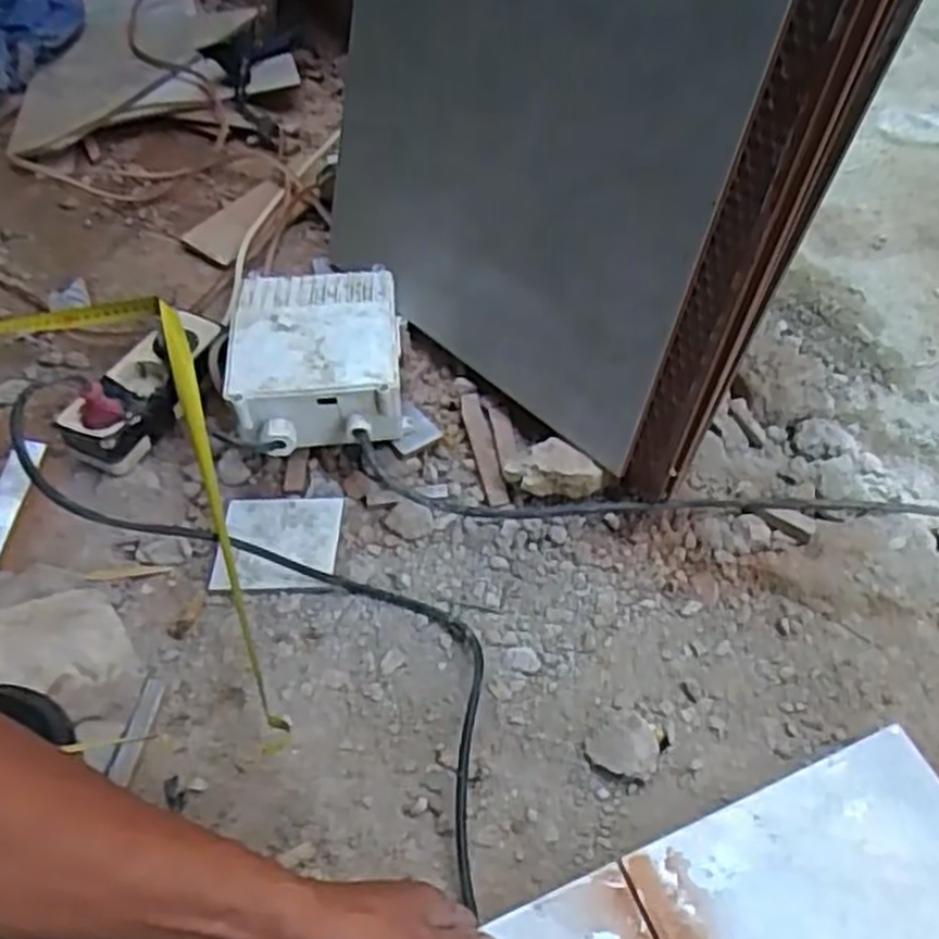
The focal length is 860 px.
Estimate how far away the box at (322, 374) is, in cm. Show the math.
Edge pixels: (282, 276), (282, 457)
Physical size ~ 15.2 cm
Apparent size = 457 - 276 = 181 px
Distance from the camera = focal length * physical size / apparent size = 860 * 15.2 / 181 = 72.2 cm
